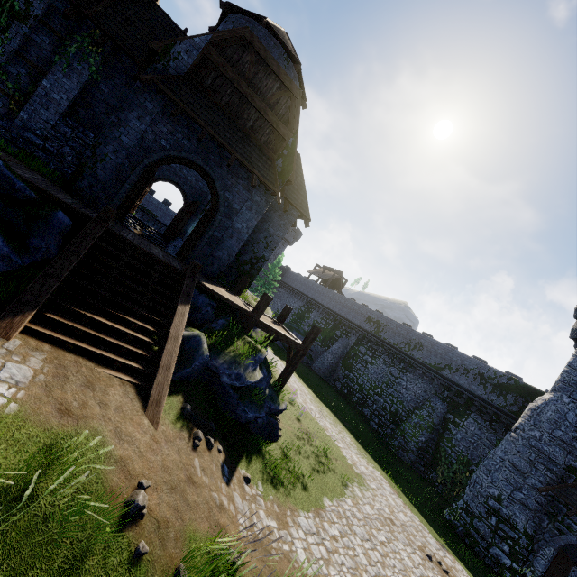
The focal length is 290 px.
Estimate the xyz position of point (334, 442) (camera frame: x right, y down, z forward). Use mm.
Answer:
(2629, 8875, 16656)

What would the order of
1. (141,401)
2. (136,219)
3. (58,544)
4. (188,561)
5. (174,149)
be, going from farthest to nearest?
(136,219) > (174,149) > (141,401) > (188,561) > (58,544)

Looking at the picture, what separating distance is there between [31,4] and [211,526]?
17.6 m

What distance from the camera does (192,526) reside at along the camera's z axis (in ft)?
17.5

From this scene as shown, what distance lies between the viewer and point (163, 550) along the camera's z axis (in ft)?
15.0

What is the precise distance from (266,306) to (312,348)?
27029mm

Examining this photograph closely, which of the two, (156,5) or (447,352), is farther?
(447,352)

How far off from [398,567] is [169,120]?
17.6 metres

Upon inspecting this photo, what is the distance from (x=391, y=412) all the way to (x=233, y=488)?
2384 cm

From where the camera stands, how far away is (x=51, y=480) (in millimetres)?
3842

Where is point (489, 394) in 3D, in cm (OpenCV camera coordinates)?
(1550, 815, 2219)

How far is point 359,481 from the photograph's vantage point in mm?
13852

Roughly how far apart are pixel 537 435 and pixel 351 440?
10.7 m

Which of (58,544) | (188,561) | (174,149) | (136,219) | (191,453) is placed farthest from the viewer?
(136,219)

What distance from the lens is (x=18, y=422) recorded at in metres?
4.01

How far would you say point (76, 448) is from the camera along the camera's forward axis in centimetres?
434

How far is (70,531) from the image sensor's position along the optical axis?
11.8ft

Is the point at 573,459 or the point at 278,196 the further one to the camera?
the point at 573,459

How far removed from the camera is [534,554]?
49.3 ft

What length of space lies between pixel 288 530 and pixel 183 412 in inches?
181

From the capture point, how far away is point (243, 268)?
54.7ft

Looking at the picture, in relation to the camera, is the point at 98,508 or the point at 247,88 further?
the point at 247,88

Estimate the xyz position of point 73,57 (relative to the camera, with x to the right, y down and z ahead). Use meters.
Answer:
(-8.40, -9.04, 11.27)
